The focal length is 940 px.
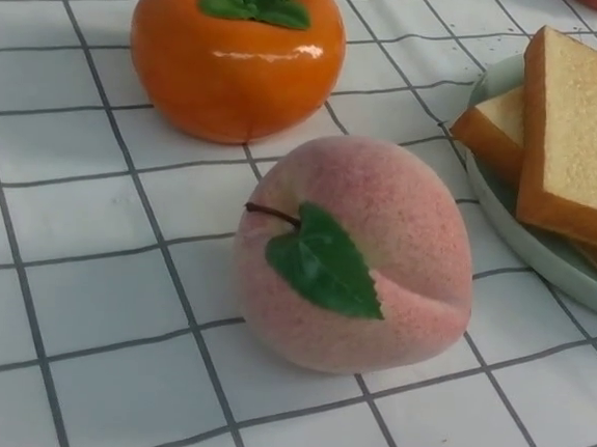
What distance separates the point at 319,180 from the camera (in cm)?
28.8

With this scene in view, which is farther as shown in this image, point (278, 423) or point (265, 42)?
point (265, 42)

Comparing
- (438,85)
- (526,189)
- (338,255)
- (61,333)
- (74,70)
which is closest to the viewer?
(338,255)

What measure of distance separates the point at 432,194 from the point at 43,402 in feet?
0.44

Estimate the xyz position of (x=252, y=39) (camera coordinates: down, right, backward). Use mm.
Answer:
(-70, -17, -361)

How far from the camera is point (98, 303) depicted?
323 mm

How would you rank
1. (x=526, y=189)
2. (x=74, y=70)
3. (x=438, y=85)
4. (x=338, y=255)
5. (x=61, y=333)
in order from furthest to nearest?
(x=438, y=85), (x=74, y=70), (x=526, y=189), (x=61, y=333), (x=338, y=255)

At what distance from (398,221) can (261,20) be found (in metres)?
0.12

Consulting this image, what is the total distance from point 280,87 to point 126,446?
0.499 ft

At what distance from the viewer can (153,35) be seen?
0.37 meters

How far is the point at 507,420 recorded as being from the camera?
0.33m

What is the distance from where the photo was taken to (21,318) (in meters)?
0.31

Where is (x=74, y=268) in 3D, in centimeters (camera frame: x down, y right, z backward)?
(1.5, -7.7, -33.2)

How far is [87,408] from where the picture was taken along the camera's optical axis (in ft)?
0.96

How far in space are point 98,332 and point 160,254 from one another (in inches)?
1.66

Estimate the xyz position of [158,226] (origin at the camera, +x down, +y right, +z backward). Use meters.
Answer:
(0.001, -0.052, -0.355)

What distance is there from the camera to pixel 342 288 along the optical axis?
0.903ft

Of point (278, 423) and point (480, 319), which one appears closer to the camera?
point (278, 423)

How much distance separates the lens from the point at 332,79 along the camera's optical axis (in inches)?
15.44

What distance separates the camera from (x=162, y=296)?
0.33 metres

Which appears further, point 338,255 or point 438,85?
point 438,85

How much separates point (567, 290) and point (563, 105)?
3.17 inches

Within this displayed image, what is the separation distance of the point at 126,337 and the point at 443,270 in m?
0.11
